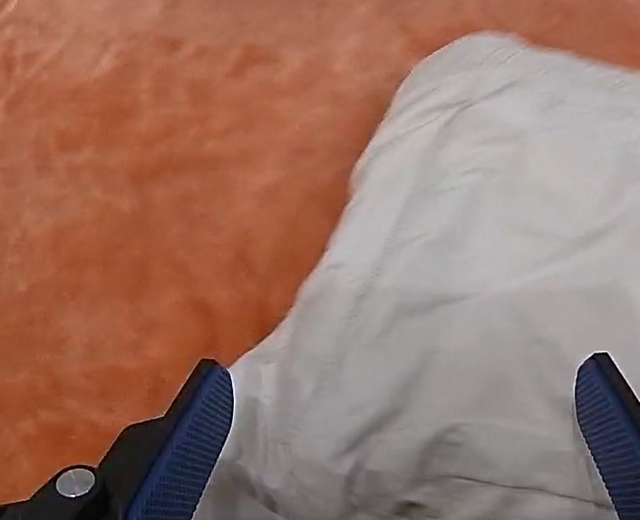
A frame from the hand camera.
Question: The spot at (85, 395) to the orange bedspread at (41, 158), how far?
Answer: 10.1 cm

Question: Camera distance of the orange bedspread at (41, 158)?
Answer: 20.5 cm

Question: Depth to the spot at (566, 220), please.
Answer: 14.7 cm

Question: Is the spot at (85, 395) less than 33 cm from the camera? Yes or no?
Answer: yes

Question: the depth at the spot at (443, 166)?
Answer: 16.7 cm

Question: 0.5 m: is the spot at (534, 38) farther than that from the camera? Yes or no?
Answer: no

